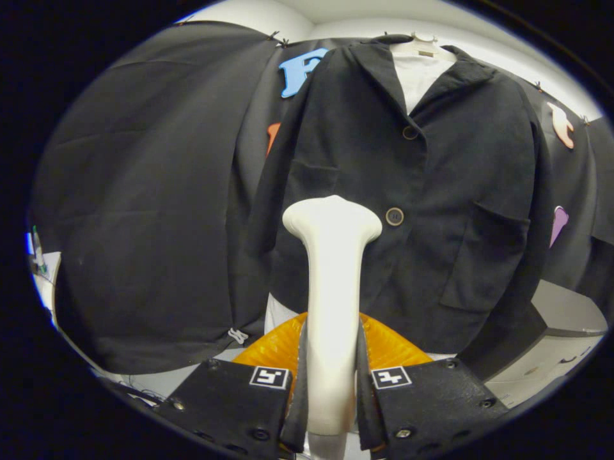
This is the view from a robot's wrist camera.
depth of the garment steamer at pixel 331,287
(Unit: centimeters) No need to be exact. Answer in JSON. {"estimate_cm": 12}
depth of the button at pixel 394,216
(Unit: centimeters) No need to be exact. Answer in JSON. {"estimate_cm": 22}
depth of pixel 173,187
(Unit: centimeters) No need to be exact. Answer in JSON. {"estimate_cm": 63}
